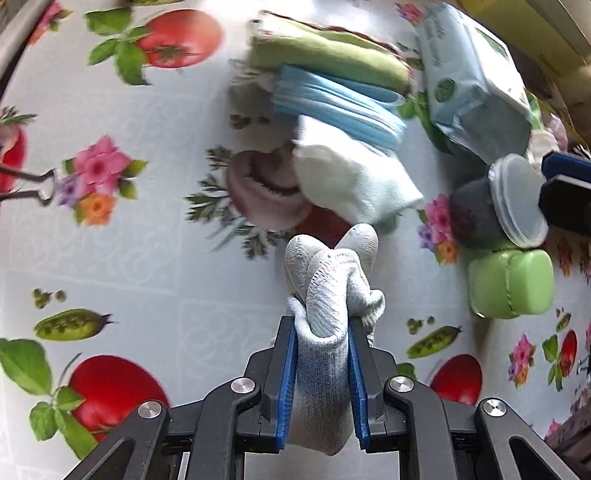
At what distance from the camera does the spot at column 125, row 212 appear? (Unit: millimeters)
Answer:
around 159 mm
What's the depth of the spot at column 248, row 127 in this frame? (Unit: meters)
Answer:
around 0.187 m
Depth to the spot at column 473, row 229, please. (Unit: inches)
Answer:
around 8.2 in
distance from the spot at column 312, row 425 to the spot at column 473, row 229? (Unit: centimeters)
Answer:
around 18.6 cm
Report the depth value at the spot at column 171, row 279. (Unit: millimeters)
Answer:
around 162 mm
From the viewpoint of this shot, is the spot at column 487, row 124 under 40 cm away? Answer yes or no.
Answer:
yes
